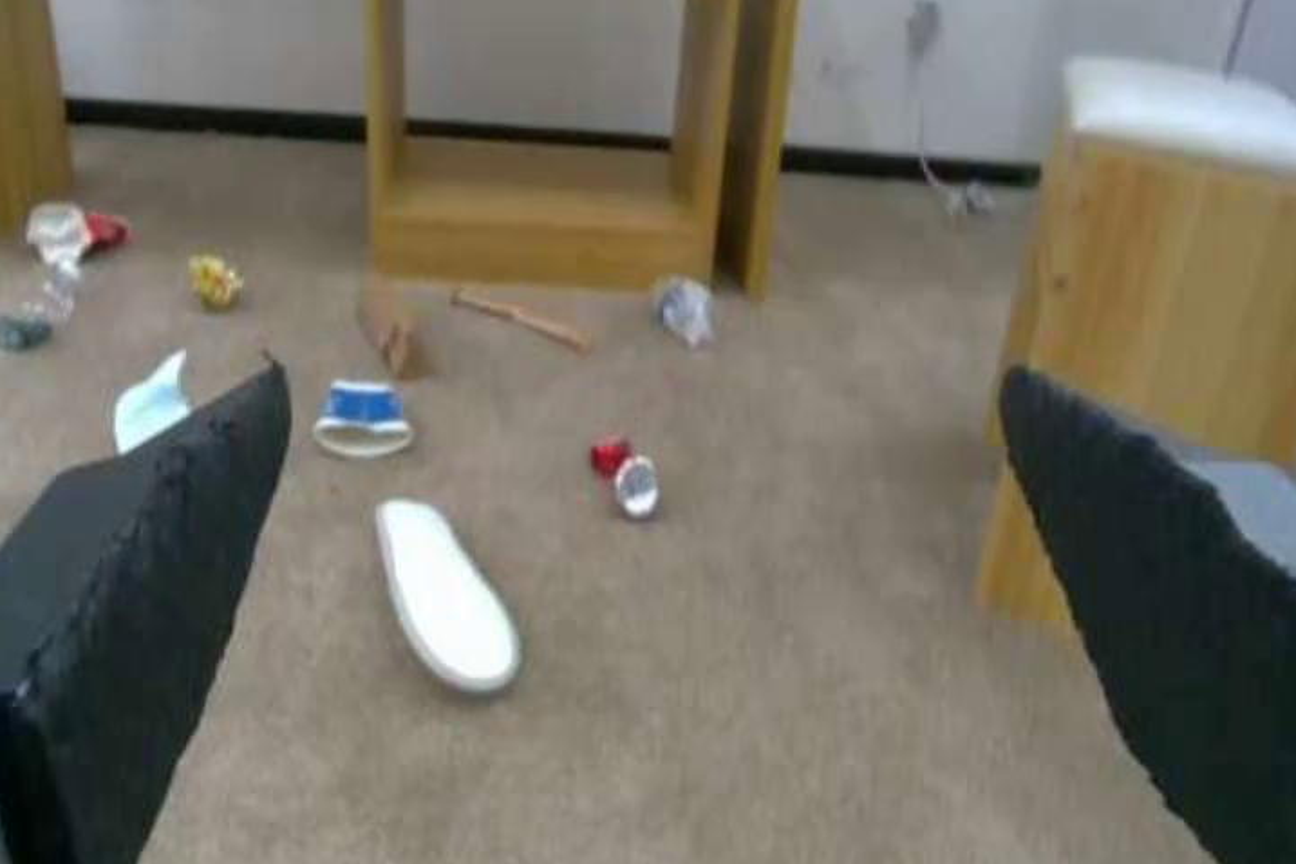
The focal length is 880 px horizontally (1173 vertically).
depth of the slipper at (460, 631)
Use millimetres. Close to 819 millimetres.
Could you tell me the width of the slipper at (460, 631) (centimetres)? It measures about 9.2 centimetres.
